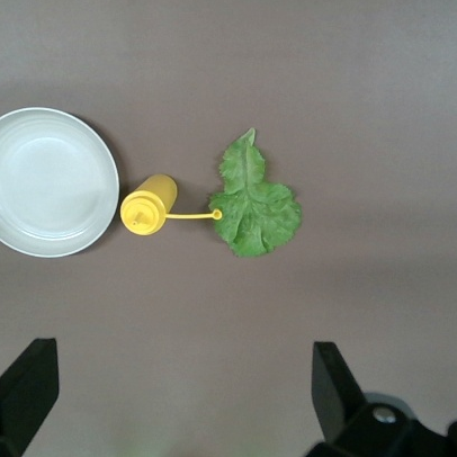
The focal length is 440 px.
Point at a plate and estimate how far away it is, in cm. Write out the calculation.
Pixel: (43, 186)
Edge pixels: (43, 108), (43, 257)
Span in pixels = 257 - 108 = 149 px
Real span: about 19.7 cm
Distance = focal length * real span / span in pixels = 440 * 19.7 / 149 = 58.2 cm
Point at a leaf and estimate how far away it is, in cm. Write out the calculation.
Pixel: (261, 208)
Edge pixels: (223, 160), (275, 246)
Span in pixels = sqrt((275 - 223)^2 + (246 - 160)^2) = 100 px
Real span: about 13.8 cm
Distance = focal length * real span / span in pixels = 440 * 13.8 / 100 = 60.7 cm
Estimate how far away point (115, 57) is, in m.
0.56
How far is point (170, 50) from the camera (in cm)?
55.6
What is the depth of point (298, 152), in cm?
58.2
